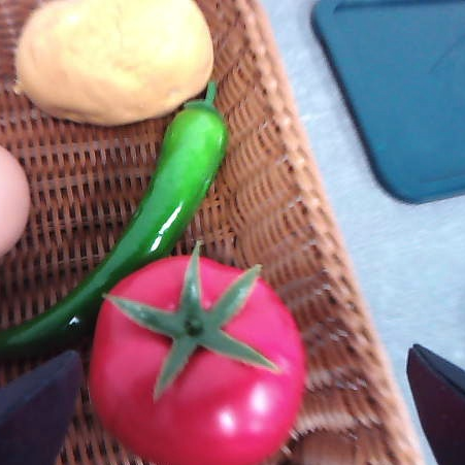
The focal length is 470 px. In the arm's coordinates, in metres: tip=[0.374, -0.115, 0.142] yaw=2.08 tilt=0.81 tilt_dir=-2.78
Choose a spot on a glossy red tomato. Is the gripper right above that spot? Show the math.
Glossy red tomato: at (198, 365)
Going straight down, the gripper lands at: (234, 380)
Gap right in the image ≈ -0.011 m
Gap up in the image ≈ 0.004 m
Image right, in the arm's axes = (cos(yaw), sin(yaw)) = (cos(2.08), sin(2.08)) = (-0.487, 0.873)
Image up, in the arm's axes = (-sin(yaw), cos(yaw)) = (-0.873, -0.487)
Move = gap right × image right + gap up × image up = -0.011 × (-0.487, 0.873) + 0.004 × (-0.873, -0.487) = (0.002, -0.012) m
Target = tip + move = (0.374, -0.115) + (0.002, -0.012) = (0.376, -0.127) m
Distance to move = √(0.002² + (-0.012)²) = 0.012 m
Lined up (within 0.02 m)? 0.012 < 0.02, so yes
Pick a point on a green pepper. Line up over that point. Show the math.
Green pepper: at (151, 221)
Going straight down, the gripper lands at: (234, 380)
Gap right in the image ≈ -0.034 m
Gap up in the image ≈ 0.075 m
Image right, in the arm's axes = (cos(yaw), sin(yaw)) = (cos(2.08), sin(2.08)) = (-0.487, 0.873)
Image up, in the arm's axes = (-sin(yaw), cos(yaw)) = (-0.873, -0.487)
Move = gap right × image right + gap up × image up = -0.034 × (-0.487, 0.873) + 0.075 × (-0.873, -0.487) = (-0.049, -0.066) m
Target = tip + move = (0.374, -0.115) + (-0.049, -0.066) = (0.325, -0.181) m
Distance to move = √((-0.049)² + (-0.066)²) = 0.082 m
Lined up to begin with (within 0.02 m)? 0.082 ≥ 0.02, so no
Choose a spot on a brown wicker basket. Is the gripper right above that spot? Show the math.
Brown wicker basket: at (321, 248)
Going straight down, the gripper lands at: (234, 380)
Gap right in the image ≈ 0.039 m
Gap up in the image ≈ 0.057 m
Image right, in the arm's axes = (cos(yaw), sin(yaw)) = (cos(2.08), sin(2.08)) = (-0.487, 0.873)
Image up, in the arm's axes = (-sin(yaw), cos(yaw)) = (-0.873, -0.487)
Move = gap right × image right + gap up × image up = 0.039 × (-0.487, 0.873) + 0.057 × (-0.873, -0.487) = (-0.069, 0.006) m
Target = tip + move = (0.374, -0.115) + (-0.069, 0.006) = (0.305, -0.109) m
Distance to move = √((-0.069)² + 0.006²) = 0.069 m
Lined up (within 0.02 m)? 0.069 ≥ 0.02, so no
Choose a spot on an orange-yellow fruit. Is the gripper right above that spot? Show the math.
Orange-yellow fruit: at (115, 57)
Going straight down, the gripper lands at: (234, 380)
Gap right in the image ≈ -0.052 m
Gap up in the image ≈ 0.137 m
Image right, in the arm's axes = (cos(yaw), sin(yaw)) = (cos(2.08), sin(2.08)) = (-0.487, 0.873)
Image up, in the arm's axes = (-sin(yaw), cos(yaw)) = (-0.873, -0.487)
Move = gap right × image right + gap up × image up = -0.052 × (-0.487, 0.873) + 0.137 × (-0.873, -0.487) = (-0.094, -0.112) m
Target = tip + move = (0.374, -0.115) + (-0.094, -0.112) = (0.280, -0.227) m
Distance to move = √((-0.094)² + (-0.112)²) = 0.146 m
Lined up (within 0.02 m)? 0.146 ≥ 0.02, so no
